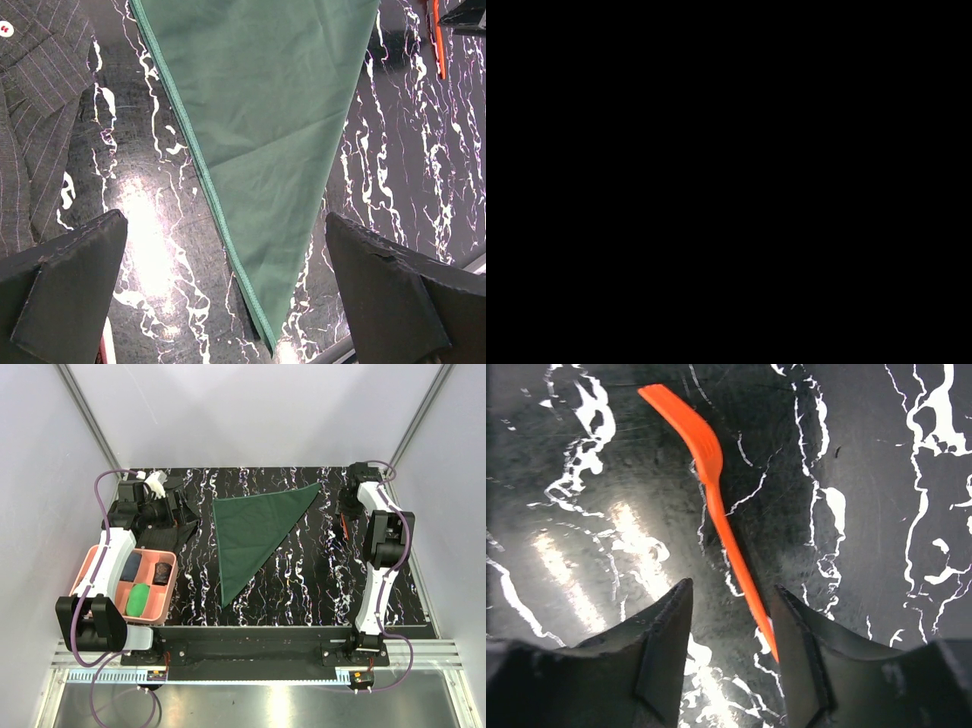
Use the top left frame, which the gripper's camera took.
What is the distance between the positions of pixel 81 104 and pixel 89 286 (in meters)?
0.238

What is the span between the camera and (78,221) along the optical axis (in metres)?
0.300

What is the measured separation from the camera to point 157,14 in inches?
13.00

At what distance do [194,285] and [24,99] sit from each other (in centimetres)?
23.5

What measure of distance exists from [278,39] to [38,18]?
25.8 cm

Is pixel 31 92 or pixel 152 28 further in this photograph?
pixel 152 28

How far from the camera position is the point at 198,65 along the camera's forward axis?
35.5 cm

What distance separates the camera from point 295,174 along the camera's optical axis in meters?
0.424

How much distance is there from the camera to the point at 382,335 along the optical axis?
0.099 m

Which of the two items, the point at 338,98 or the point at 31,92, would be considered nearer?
the point at 31,92

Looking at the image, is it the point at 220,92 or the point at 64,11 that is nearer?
the point at 64,11

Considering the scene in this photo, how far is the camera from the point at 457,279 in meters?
0.080

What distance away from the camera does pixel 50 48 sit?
0.852 feet

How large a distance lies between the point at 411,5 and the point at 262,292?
0.501 m

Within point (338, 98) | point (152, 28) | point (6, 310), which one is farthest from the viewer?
point (338, 98)

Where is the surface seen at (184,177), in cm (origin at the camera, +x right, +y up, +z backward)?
(-6.1, 0.5, -35.1)

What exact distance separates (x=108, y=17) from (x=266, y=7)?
7.28 inches

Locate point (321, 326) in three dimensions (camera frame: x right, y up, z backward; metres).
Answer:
(0.104, -0.191, -0.455)

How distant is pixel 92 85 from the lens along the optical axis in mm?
303

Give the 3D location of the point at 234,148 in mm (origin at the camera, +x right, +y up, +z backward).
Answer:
(-10, 38, -380)

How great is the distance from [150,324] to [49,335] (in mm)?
277

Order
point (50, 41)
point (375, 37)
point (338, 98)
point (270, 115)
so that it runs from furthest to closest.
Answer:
point (375, 37) → point (338, 98) → point (270, 115) → point (50, 41)

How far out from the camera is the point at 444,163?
0.596 m
